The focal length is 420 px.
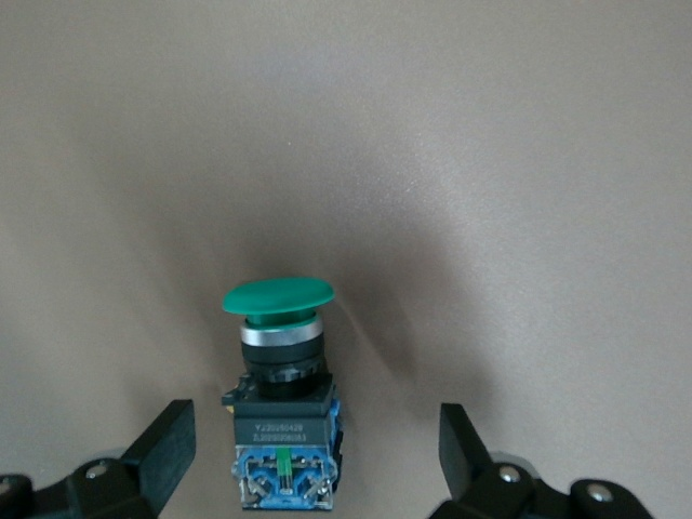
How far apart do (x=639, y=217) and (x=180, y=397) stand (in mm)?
194

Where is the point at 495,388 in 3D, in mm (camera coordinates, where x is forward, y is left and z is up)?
(164, -58, -50)

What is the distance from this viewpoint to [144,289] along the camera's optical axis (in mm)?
171

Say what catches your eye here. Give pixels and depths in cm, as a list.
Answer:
- button (279, 400): 13.8 cm

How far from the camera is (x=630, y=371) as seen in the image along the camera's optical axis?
15.9cm

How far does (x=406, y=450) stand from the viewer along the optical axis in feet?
0.55

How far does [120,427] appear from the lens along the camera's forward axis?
6.90 inches

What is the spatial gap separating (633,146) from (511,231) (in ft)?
0.18

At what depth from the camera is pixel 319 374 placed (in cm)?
15.6

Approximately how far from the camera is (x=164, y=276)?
170 millimetres

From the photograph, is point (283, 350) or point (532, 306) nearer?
point (283, 350)

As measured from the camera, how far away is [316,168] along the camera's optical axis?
163 mm

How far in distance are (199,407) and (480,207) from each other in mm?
139

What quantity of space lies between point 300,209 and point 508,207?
80 millimetres

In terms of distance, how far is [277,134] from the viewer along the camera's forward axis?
0.16m

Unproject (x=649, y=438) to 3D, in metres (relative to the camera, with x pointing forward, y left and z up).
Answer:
(0.161, -0.116, -0.069)

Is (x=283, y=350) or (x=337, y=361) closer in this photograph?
(x=283, y=350)
